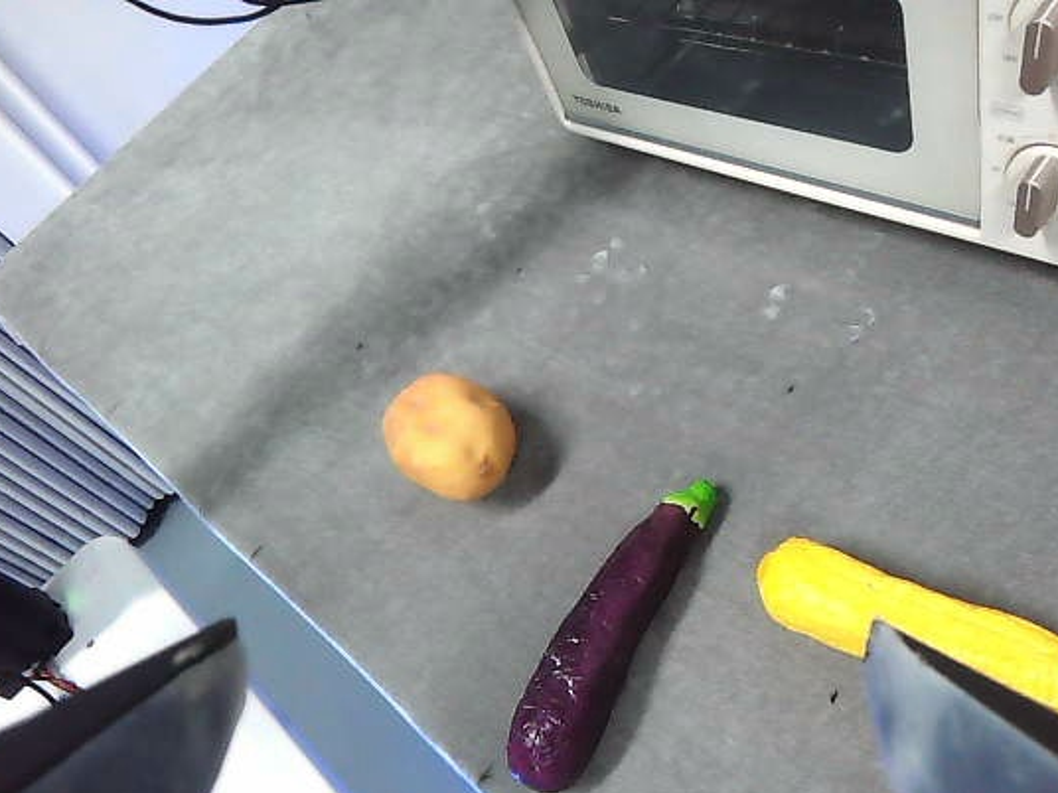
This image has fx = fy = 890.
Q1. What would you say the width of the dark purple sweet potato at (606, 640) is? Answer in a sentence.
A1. My estimate is 3.4 cm.

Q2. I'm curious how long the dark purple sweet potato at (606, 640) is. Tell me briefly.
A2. Around 15.3 cm, longest side.

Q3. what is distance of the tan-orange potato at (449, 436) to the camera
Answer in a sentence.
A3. The depth is 45.7 cm.

